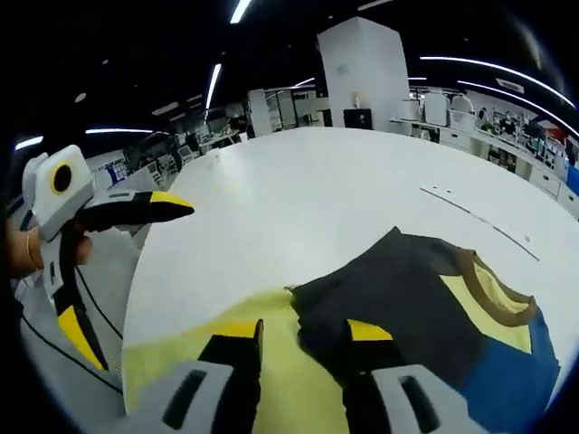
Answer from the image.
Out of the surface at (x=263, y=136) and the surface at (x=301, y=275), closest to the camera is the surface at (x=301, y=275).
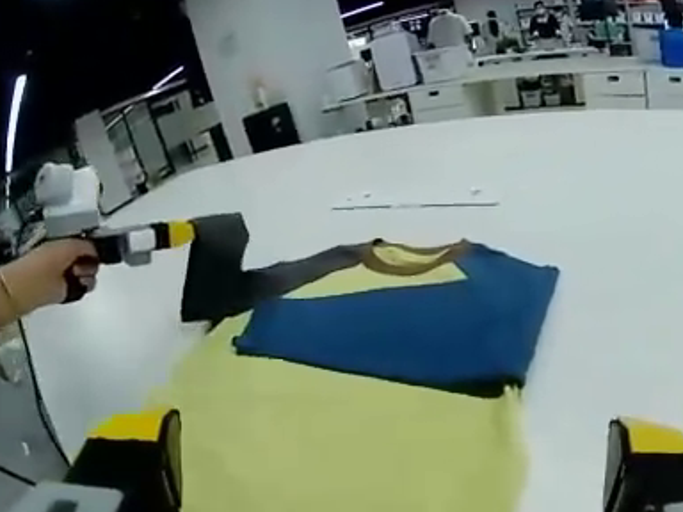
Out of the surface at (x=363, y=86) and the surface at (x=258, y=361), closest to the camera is the surface at (x=258, y=361).
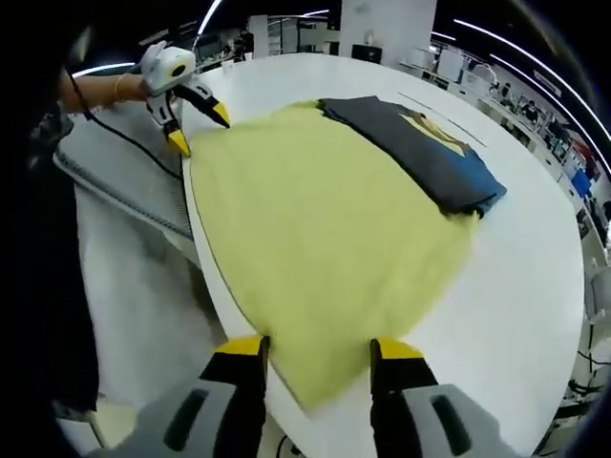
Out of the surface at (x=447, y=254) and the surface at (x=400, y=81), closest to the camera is the surface at (x=447, y=254).
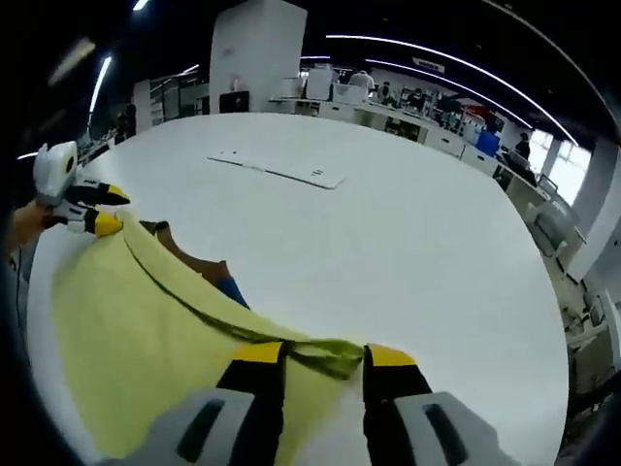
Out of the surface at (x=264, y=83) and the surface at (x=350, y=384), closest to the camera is the surface at (x=350, y=384).
